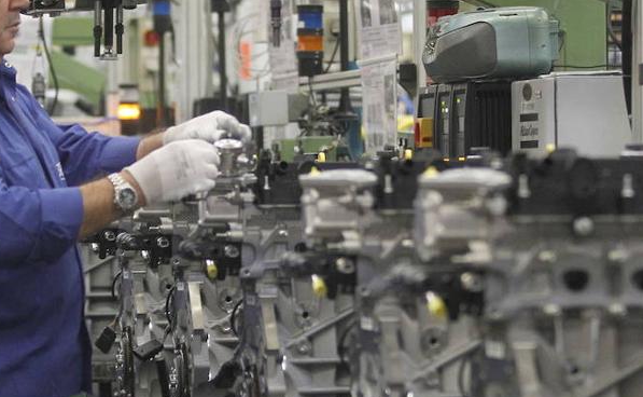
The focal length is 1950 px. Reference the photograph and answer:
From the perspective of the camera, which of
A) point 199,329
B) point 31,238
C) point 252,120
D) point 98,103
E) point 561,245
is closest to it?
point 561,245

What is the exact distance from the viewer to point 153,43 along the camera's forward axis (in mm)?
11766

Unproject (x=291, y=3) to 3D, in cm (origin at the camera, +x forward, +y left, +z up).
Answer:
(796, 12, 79)

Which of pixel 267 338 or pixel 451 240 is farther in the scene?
pixel 267 338

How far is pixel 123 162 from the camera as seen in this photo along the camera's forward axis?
4.68 m

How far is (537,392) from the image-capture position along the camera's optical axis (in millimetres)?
2915

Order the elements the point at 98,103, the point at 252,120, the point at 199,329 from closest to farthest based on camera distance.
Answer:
the point at 199,329, the point at 252,120, the point at 98,103

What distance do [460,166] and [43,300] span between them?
968 millimetres

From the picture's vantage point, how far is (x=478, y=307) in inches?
124

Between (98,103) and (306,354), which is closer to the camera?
(306,354)

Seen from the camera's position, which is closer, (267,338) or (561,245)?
(561,245)

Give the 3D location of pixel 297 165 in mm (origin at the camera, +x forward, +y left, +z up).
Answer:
(4400, 54, 74)

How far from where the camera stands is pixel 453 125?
5270mm

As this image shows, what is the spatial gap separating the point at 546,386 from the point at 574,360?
60 mm

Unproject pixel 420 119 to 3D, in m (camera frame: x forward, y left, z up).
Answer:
(5.52, -0.28, 0.22)

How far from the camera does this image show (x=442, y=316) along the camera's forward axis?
132 inches

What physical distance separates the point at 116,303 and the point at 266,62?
3.65 m

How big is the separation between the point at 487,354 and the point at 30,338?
51.9 inches

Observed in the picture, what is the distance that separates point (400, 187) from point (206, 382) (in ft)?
4.66

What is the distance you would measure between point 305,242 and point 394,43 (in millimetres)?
2624

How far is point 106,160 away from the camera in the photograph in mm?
4694

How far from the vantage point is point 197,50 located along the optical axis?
32.6ft

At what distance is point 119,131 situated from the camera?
8.39 metres
